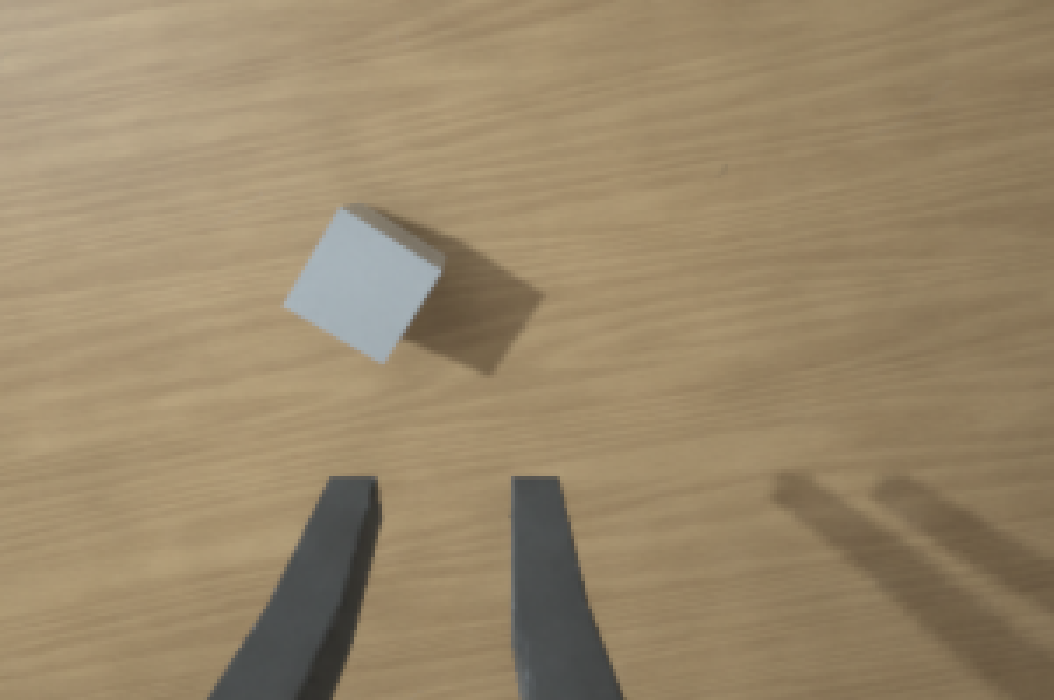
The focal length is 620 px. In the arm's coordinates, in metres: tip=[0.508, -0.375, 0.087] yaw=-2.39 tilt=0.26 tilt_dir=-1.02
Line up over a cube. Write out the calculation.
Cube: at (365, 281)
Where the gripper would land: (459, 328)
Gap right in the image ≈ -0.025 m
Gap up in the image ≈ 0.022 m
Image right, in the arm's axes = (cos(yaw), sin(yaw)) = (cos(-2.39), sin(-2.39)) = (-0.731, -0.683)
Image up, in the arm's axes = (-sin(yaw), cos(yaw)) = (0.683, -0.731)
Move = gap right * image right + gap up * image up = -0.025 * (-0.731, -0.683) + 0.022 * (0.683, -0.731) = (0.033, 0.001) m
Goal = tip + move = (0.508, -0.375) + (0.033, 0.001) = (0.541, -0.374) m
Length of the move = sqrt(0.033^2 + 0.001^2) = 0.033 m
Lined up already (within 0.02 m)? 0.033 >= 0.02, so no
